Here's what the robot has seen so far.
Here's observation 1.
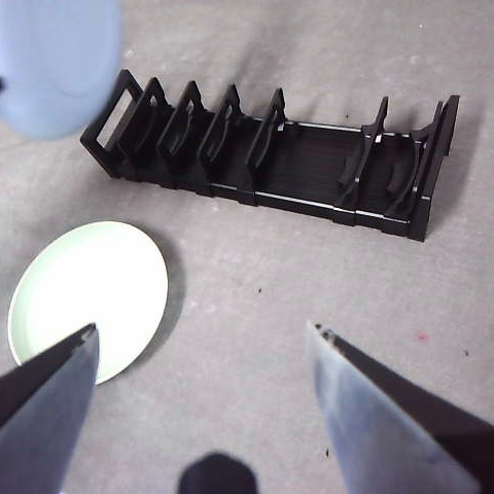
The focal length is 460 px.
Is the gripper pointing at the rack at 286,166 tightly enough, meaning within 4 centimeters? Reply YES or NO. NO
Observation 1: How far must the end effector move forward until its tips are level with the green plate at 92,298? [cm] 37.2
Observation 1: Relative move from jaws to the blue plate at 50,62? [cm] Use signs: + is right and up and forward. -12.6, 7.4, 28.0
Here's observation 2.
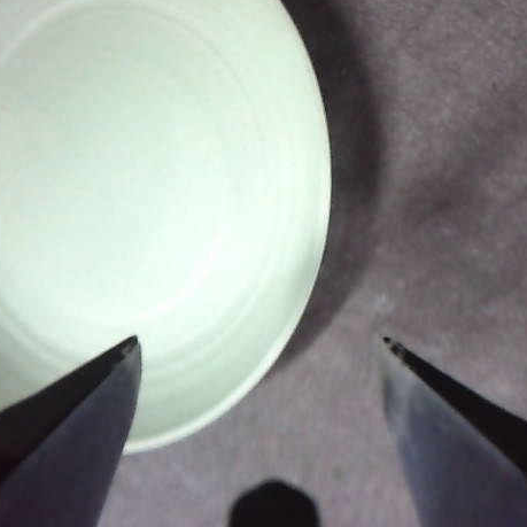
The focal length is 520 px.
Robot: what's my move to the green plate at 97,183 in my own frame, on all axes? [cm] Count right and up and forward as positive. -6.9, 2.1, 9.2
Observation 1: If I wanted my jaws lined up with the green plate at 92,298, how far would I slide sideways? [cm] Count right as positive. -14.0
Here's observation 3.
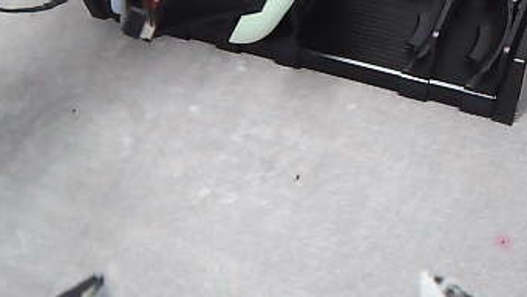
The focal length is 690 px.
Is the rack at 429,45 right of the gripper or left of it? right
